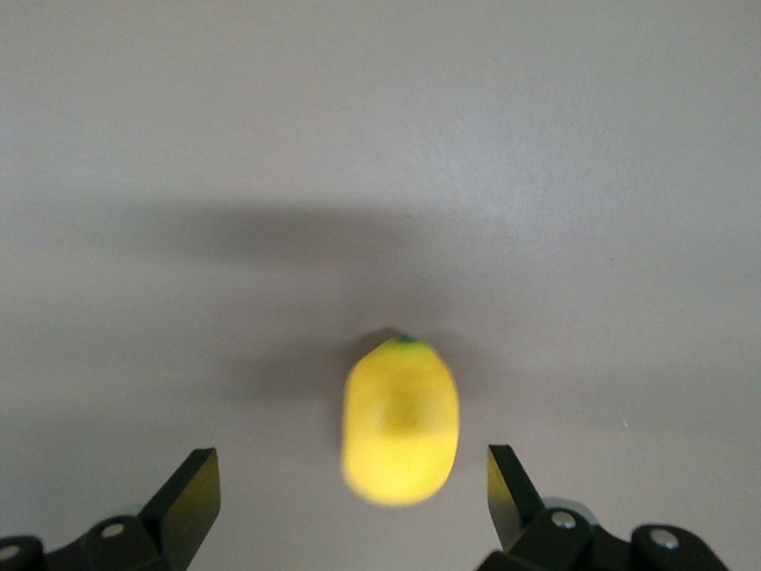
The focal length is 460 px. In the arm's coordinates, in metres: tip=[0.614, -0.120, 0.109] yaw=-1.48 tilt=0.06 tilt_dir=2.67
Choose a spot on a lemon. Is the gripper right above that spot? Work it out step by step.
Lemon: at (402, 419)
Spot straight below the gripper: (361, 405)
Error right in the picture ~ 0.019 m
Error up in the picture ~ -0.006 m
Picture right, in the arm's axes = (cos(yaw), sin(yaw)) = (cos(-1.48), sin(-1.48)) = (0.091, -0.996)
Picture up, in the arm's axes = (-sin(yaw), cos(yaw)) = (0.996, 0.091)
Move = error right * picture right + error up * picture up = 0.019 * (0.091, -0.996) + (-0.006) * (0.996, 0.091) = (-0.004, -0.019) m
Goal = tip + move = (0.614, -0.120) + (-0.004, -0.019) = (0.610, -0.139) m
Distance to move = sqrt((-0.004)**2 + (-0.019)**2) = 0.019 m
Lined up (within 0.02 m)? 0.019 < 0.02, so yes
